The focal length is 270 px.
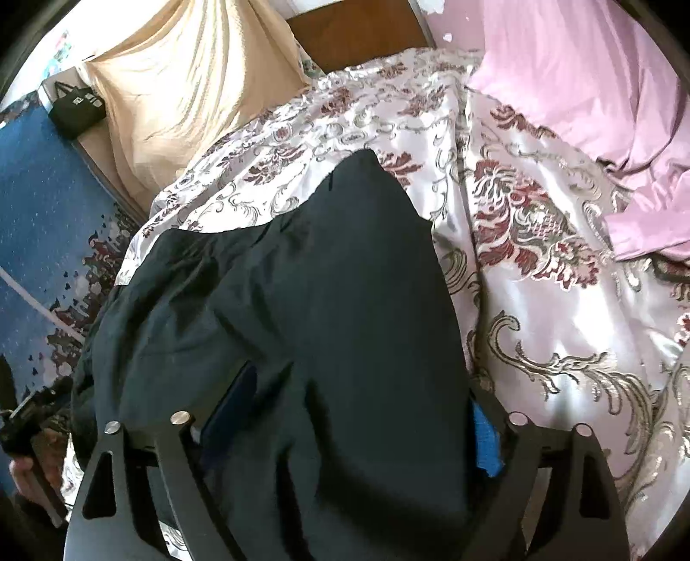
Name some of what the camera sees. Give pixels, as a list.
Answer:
- small black bag [78,106]
- rumpled pink sheet [595,86]

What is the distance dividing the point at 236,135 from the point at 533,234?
3.515ft

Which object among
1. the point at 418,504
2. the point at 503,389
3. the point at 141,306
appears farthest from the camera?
the point at 141,306

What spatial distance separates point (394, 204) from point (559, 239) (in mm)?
157

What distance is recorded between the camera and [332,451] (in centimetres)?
10.3

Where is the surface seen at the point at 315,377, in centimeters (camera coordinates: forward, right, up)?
(12.5, -1.5, -4.2)

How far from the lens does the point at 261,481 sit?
0.107 m

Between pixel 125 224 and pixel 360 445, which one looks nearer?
pixel 360 445

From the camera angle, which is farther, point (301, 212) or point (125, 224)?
point (125, 224)

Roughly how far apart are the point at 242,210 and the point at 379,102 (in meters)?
0.455

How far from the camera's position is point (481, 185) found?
0.252 m

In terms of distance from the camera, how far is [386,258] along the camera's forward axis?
13.6cm

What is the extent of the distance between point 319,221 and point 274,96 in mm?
1360

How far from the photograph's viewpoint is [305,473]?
10.4cm

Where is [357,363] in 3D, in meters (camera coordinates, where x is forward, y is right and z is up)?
(0.113, 0.005, -0.031)

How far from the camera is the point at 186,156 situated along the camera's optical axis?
98.0cm

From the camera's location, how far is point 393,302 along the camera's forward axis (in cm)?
11.9

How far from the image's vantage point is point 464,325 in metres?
0.198
